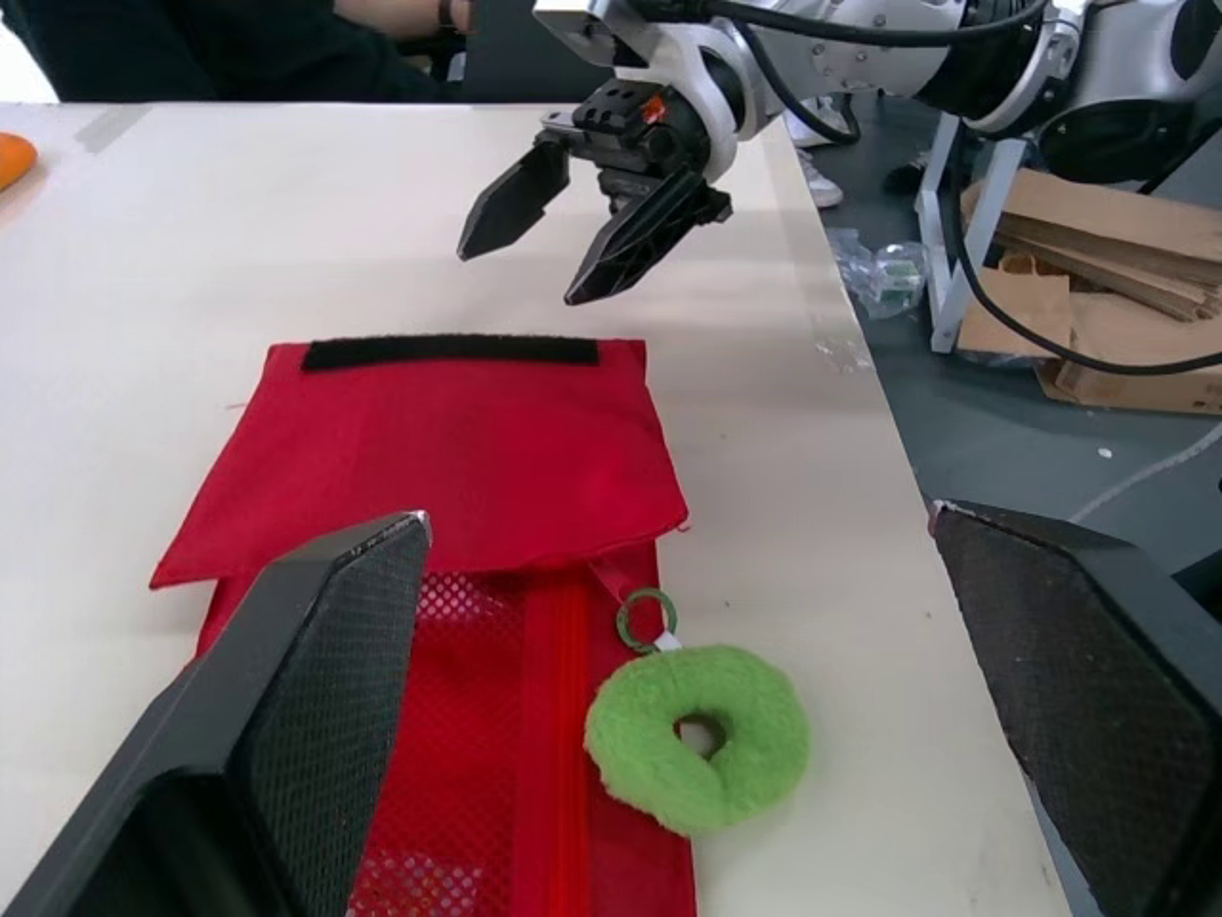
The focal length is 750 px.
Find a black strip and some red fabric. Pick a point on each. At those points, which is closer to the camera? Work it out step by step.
Black strip: pixel (346, 352), depth: about 34.1 cm
Red fabric: pixel (537, 463), depth: about 29.5 cm
Compare the depths: 29.5 < 34.1
Answer: red fabric
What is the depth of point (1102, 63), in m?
0.312
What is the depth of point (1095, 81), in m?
0.314
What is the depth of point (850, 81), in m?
0.328
